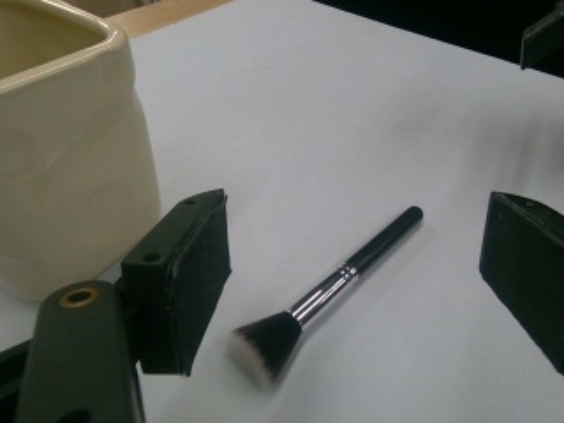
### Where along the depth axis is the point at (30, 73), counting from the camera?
13 centimeters

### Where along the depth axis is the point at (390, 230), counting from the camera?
23 centimeters

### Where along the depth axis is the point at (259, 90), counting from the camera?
35 centimeters

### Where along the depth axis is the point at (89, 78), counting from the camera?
14 centimeters

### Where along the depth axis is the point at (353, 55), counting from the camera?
42 centimeters

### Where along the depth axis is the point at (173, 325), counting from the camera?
7 centimeters

